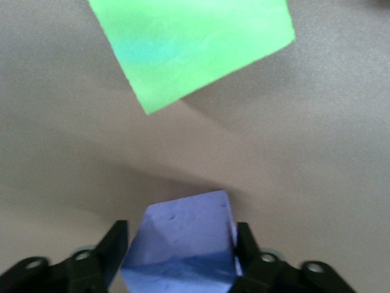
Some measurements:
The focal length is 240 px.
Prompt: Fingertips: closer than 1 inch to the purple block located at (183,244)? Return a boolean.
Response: False

